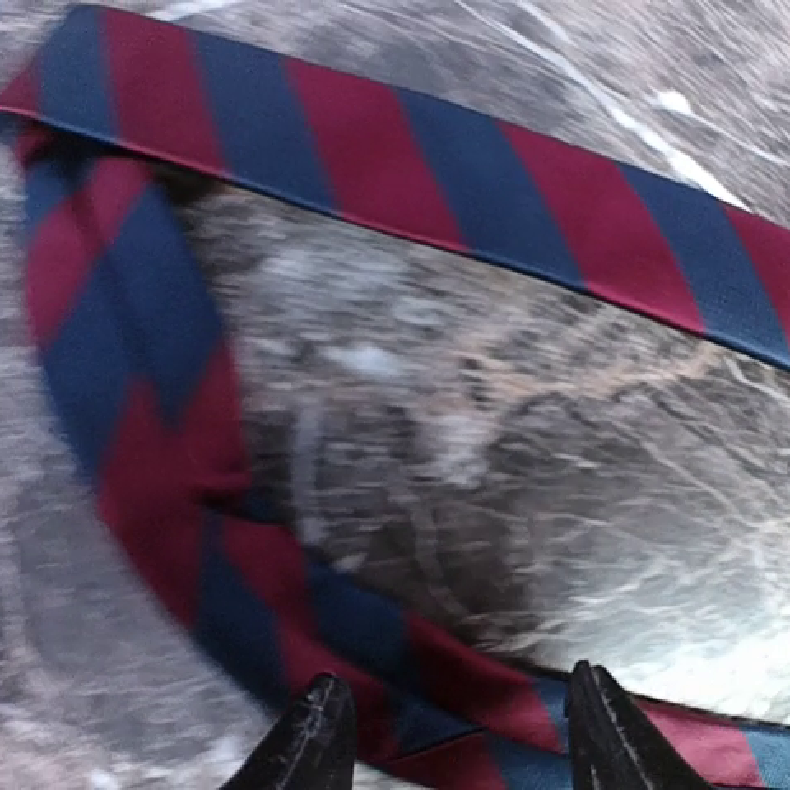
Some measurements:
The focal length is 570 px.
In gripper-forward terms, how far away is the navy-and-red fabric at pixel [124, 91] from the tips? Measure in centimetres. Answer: approx. 7.1 cm
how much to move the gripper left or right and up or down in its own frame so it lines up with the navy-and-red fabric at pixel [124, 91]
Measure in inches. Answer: 3.3 in to the left and 4.4 in up
